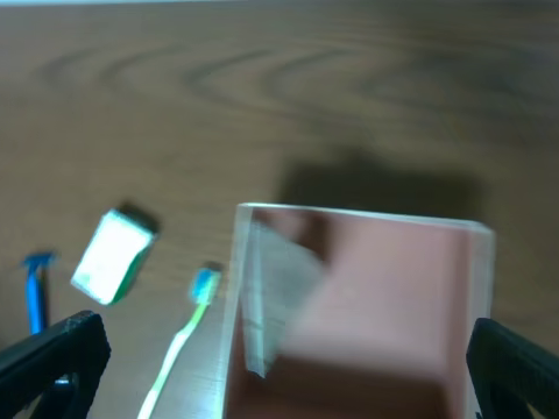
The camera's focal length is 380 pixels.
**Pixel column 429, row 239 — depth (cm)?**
Roughly 37.6 cm from the viewpoint.

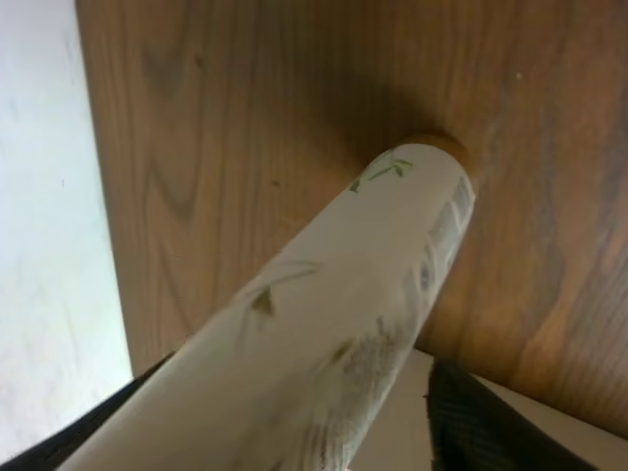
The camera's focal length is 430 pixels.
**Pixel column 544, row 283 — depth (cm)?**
Roughly 20.6 cm from the viewpoint.

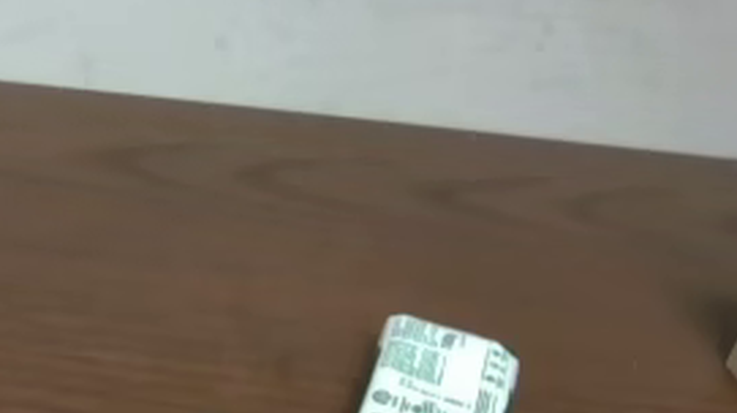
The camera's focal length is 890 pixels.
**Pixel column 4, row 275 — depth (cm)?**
Roughly 39.7 cm from the viewpoint.

